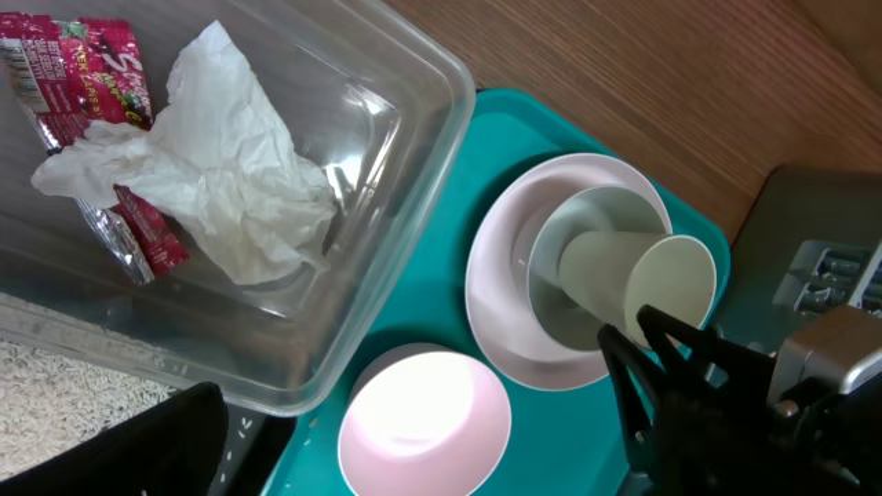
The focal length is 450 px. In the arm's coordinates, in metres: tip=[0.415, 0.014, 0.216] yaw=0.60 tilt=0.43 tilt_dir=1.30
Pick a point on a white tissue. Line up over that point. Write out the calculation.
White tissue: at (215, 167)
Going straight down, the gripper lands at: (331, 242)
Gap right in the picture ≈ -0.063 m
Gap up in the picture ≈ 0.049 m
Picture right, in the arm's axes = (cos(yaw), sin(yaw)) = (cos(0.60), sin(0.60)) = (0.825, 0.565)
Picture up, in the arm's axes = (-sin(yaw), cos(yaw)) = (-0.565, 0.825)
Move = gap right * picture right + gap up * picture up = -0.063 * (0.825, 0.565) + 0.049 * (-0.565, 0.825) = (-0.080, 0.005) m
Goal = tip + move = (0.415, 0.014) + (-0.080, 0.005) = (0.335, 0.019) m
Length of the move = sqrt((-0.080)^2 + 0.005^2) = 0.080 m
Lined up to begin with (within 0.02 m)? 0.080 >= 0.02, so no
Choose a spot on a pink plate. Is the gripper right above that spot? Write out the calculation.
Pink plate: at (543, 365)
Going straight down, the gripper lands at: (331, 242)
Gap right in the picture ≈ 0.163 m
Gap up in the picture ≈ -0.108 m
Picture right, in the arm's axes = (cos(yaw), sin(yaw)) = (cos(0.60), sin(0.60)) = (0.825, 0.565)
Picture up, in the arm's axes = (-sin(yaw), cos(yaw)) = (-0.565, 0.825)
Move = gap right * picture right + gap up * picture up = 0.163 * (0.825, 0.565) + (-0.108) * (-0.565, 0.825) = (0.195, 0.003) m
Goal = tip + move = (0.415, 0.014) + (0.195, 0.003) = (0.610, 0.017) m
Length of the move = sqrt(0.195^2 + 0.003^2) = 0.195 m
Lined up (within 0.02 m)? 0.195 >= 0.02, so no
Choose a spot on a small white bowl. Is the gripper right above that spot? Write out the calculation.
Small white bowl: at (427, 419)
Going straight down, the gripper lands at: (331, 242)
Gap right in the picture ≈ 0.065 m
Gap up in the picture ≈ -0.139 m
Picture right, in the arm's axes = (cos(yaw), sin(yaw)) = (cos(0.60), sin(0.60)) = (0.825, 0.565)
Picture up, in the arm's axes = (-sin(yaw), cos(yaw)) = (-0.565, 0.825)
Move = gap right * picture right + gap up * picture up = 0.065 * (0.825, 0.565) + (-0.139) * (-0.565, 0.825) = (0.132, -0.078) m
Goal = tip + move = (0.415, 0.014) + (0.132, -0.078) = (0.547, -0.064) m
Length of the move = sqrt(0.132^2 + (-0.078)^2) = 0.153 m
Lined up (within 0.02 m)? 0.153 >= 0.02, so no
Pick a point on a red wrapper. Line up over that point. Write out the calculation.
Red wrapper: at (72, 59)
Going straight down, the gripper lands at: (331, 242)
Gap right in the picture ≈ -0.125 m
Gap up in the picture ≈ 0.101 m
Picture right, in the arm's axes = (cos(yaw), sin(yaw)) = (cos(0.60), sin(0.60)) = (0.825, 0.565)
Picture up, in the arm's axes = (-sin(yaw), cos(yaw)) = (-0.565, 0.825)
Move = gap right * picture right + gap up * picture up = -0.125 * (0.825, 0.565) + 0.101 * (-0.565, 0.825) = (-0.160, 0.013) m
Goal = tip + move = (0.415, 0.014) + (-0.160, 0.013) = (0.255, 0.027) m
Length of the move = sqrt((-0.160)^2 + 0.013^2) = 0.161 m
Lined up to begin with (within 0.02 m)? 0.161 >= 0.02, so no
